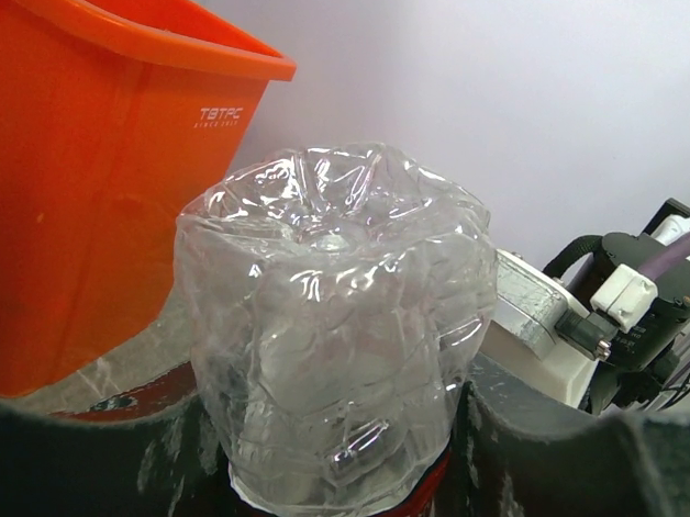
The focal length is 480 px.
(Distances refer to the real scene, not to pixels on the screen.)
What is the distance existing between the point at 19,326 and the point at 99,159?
0.181 meters

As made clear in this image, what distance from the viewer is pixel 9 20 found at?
0.321 metres

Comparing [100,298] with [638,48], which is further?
[638,48]

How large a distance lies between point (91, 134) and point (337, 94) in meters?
0.524

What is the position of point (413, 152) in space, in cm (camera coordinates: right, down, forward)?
(11.8, -18.1, 80.4)

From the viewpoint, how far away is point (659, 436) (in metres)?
0.057

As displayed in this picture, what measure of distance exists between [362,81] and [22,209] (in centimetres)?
56.1

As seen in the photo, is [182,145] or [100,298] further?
[100,298]

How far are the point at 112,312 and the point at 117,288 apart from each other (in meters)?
0.040

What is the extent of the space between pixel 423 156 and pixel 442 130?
0.173 feet

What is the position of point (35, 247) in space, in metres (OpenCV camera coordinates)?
(-0.247, -0.009, 0.392)

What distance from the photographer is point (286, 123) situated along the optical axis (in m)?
0.850

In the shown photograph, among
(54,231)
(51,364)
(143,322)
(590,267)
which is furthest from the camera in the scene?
(143,322)

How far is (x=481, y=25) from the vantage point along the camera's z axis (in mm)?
717

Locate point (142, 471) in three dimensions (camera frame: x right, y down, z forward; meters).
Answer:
(-0.041, 0.043, 0.098)

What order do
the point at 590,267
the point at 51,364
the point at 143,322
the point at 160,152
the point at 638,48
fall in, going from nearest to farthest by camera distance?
1. the point at 590,267
2. the point at 160,152
3. the point at 51,364
4. the point at 143,322
5. the point at 638,48

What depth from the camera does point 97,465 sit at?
0.083 m

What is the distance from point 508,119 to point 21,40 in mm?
640

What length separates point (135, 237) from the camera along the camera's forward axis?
18.78 inches

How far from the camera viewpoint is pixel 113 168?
0.384 metres

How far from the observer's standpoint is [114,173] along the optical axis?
15.30 inches

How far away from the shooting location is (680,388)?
76.2cm

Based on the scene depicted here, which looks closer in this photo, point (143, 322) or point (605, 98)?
point (143, 322)
